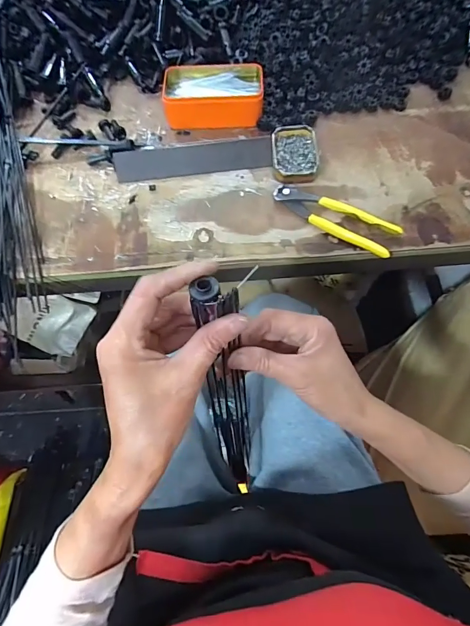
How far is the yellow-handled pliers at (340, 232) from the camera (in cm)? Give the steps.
Edges: (282, 184), (398, 234)
Actual span across the view ≈ 16.1 cm
Apparent span = √((398 − 282)² + (234 − 184)²) = 126 px
Focal length ≈ 370 px
Depth = focal length × actual span / apparent span = 370 × 16.1 / 126 = 47.3 cm
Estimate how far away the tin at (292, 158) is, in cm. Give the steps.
Edges: (295, 125), (295, 183)
Actual span across the view ≈ 8.0 cm
Apparent span = 183 − 125 = 58 px
Depth = focal length × actual span / apparent span = 370 × 8.0 / 58 = 51.0 cm
